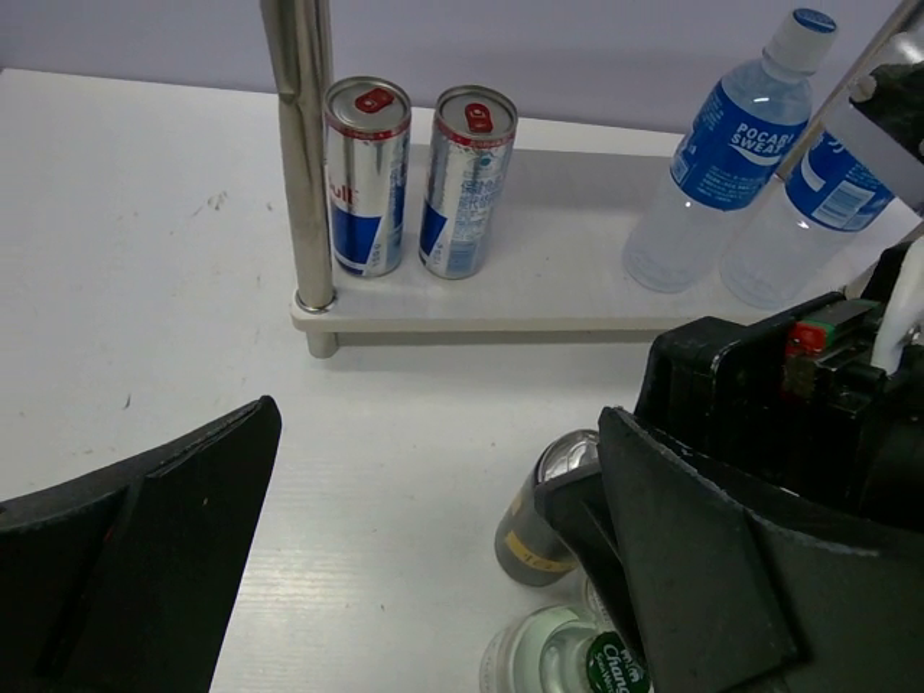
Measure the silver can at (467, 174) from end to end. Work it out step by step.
True size ~ 13.5 cm
Edges: (452, 277), (480, 87)
Size in the image = sqrt((480 - 452)**2 + (277 - 87)**2) = 192 px
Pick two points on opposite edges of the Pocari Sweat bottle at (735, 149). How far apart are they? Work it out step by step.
True size ~ 5.9 cm
Edges: (694, 124), (772, 173)
Size in the image = sqrt((772 - 694)**2 + (173 - 124)**2) = 92 px
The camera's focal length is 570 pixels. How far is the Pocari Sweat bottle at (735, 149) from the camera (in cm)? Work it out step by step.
Distance = focal length * true size / size in the image = 570 * 5.9 / 92 = 36.6 cm
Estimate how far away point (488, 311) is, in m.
0.429
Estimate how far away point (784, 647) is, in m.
0.065
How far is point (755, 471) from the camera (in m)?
0.136
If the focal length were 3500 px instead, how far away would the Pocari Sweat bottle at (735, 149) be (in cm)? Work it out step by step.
Distance = focal length * true size / size in the image = 3500 * 5.9 / 92 = 224.5 cm
